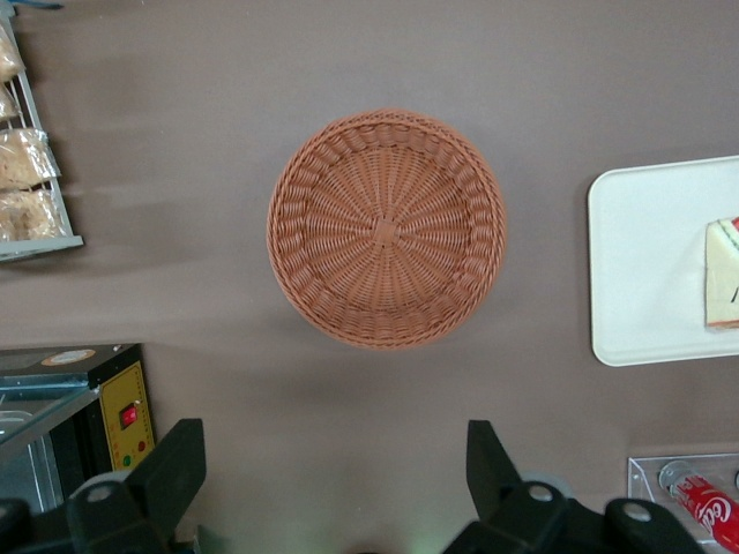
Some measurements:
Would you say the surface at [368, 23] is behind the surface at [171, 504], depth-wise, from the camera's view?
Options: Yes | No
Yes
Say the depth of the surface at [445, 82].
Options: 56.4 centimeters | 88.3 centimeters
56.4 centimeters
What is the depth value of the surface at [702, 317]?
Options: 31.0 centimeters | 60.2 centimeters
60.2 centimeters
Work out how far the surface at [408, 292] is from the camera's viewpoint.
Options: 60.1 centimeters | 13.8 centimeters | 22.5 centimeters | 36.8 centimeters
60.1 centimeters
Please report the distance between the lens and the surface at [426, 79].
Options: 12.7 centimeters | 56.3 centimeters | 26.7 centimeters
56.3 centimeters
